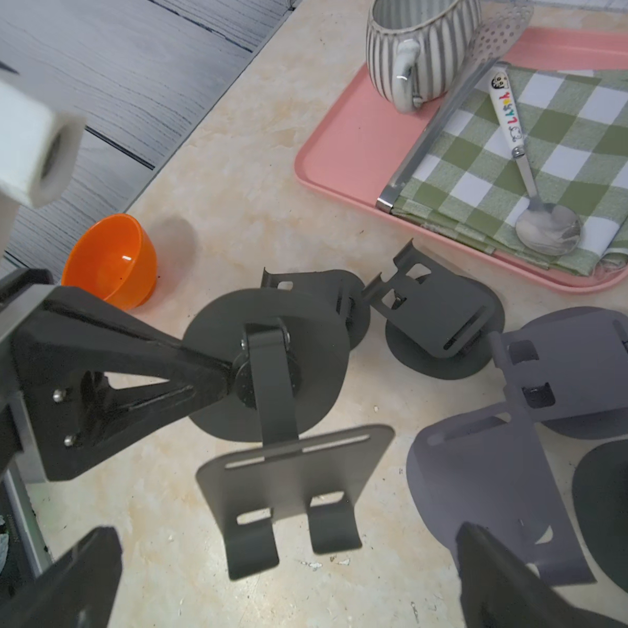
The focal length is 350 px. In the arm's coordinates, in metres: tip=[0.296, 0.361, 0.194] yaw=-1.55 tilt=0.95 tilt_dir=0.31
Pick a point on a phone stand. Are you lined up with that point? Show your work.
Phone stand: at (293, 472)
Going straight down, the gripper lands at: (386, 518)
Gap right in the picture ≈ -0.007 m
Gap up in the picture ≈ 0.016 m
Picture right, in the arm's axes = (cos(yaw), sin(yaw)) = (cos(-1.55), sin(-1.55)) = (0.021, -1.000)
Picture up, in the arm's axes = (-sin(yaw), cos(yaw)) = (1.000, 0.021)
Move = gap right × picture right + gap up × picture up = -0.007 × (0.021, -1.000) + 0.016 × (1.000, 0.021) = (0.016, 0.007) m
Target = tip + move = (0.296, 0.361) + (0.016, 0.007) = (0.312, 0.368) m
Distance to move = √(0.016² + 0.007²) = 0.017 m
Lined up (within 0.02 m)? 0.017 < 0.02, so yes
